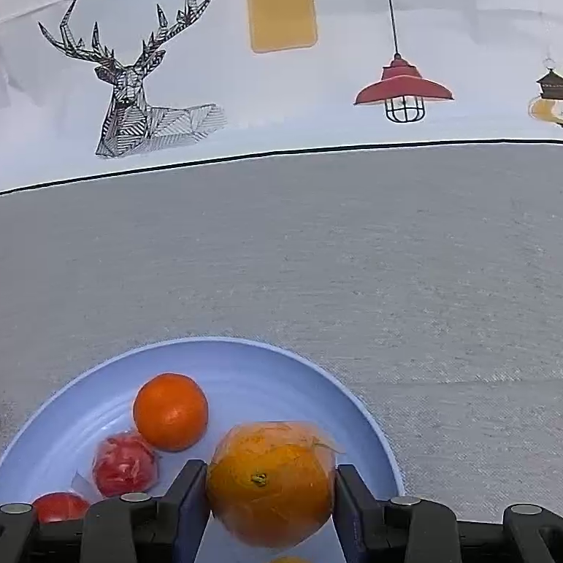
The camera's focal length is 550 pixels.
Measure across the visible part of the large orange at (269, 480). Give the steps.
Real size ~ 3.3 cm
Endpoints: (266, 548), (273, 422)
Apparent size = sqrt((273 - 266)**2 + (548 - 422)**2) = 126 px
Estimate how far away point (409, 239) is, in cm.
32.6
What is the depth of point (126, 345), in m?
0.319
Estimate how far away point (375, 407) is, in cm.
26.2
